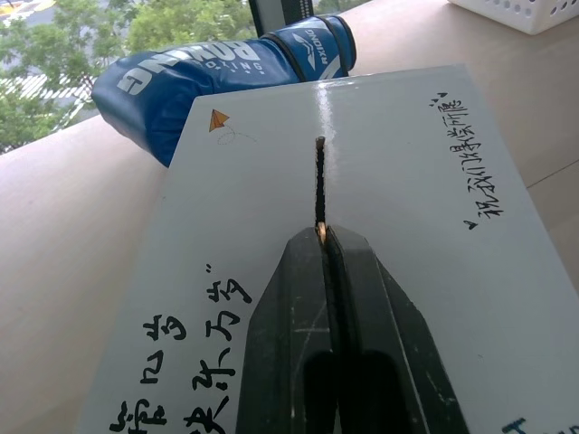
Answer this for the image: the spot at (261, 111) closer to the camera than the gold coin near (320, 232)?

Nope.

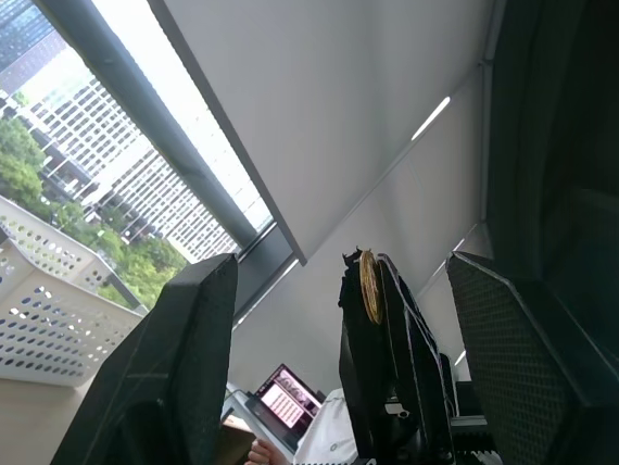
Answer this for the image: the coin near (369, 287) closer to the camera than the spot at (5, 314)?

Yep.

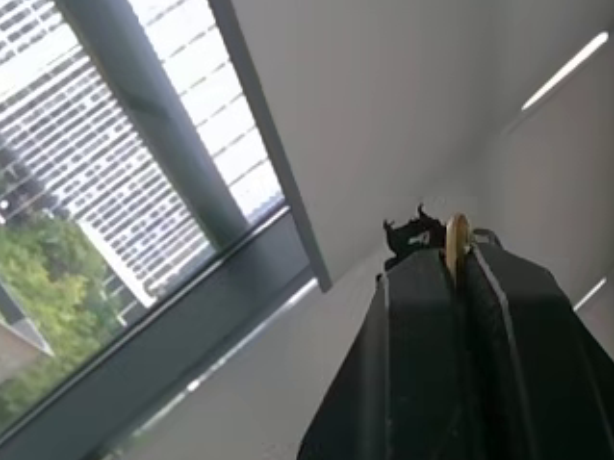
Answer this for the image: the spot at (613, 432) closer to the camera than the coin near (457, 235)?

Yep.

